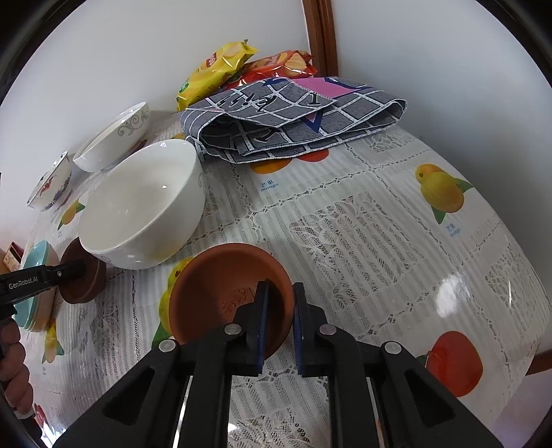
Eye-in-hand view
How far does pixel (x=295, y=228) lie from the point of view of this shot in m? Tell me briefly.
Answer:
Roughly 0.160m.
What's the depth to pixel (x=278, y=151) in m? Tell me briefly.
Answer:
Roughly 0.200m.
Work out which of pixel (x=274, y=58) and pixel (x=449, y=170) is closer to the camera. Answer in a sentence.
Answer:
It's pixel (x=449, y=170).
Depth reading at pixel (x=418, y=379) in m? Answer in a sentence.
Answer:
That's 0.046m.
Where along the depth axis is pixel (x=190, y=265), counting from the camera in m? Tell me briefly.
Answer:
Approximately 0.115m.
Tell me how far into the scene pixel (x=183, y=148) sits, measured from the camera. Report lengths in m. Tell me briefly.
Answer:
0.154m, roughly.
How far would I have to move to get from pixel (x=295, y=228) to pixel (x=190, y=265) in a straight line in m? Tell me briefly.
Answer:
Straight line: 0.081m.
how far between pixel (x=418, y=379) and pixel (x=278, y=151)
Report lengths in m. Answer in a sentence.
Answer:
It comes to 0.207m.
